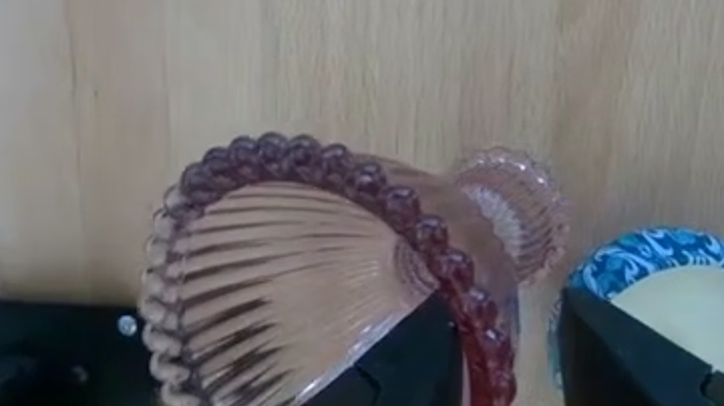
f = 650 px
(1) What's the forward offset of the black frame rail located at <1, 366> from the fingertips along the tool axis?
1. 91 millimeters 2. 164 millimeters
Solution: 2. 164 millimeters
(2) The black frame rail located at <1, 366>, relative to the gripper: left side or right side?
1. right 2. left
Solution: 2. left
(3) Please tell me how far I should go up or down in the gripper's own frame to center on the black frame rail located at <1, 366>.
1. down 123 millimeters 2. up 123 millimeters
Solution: 1. down 123 millimeters
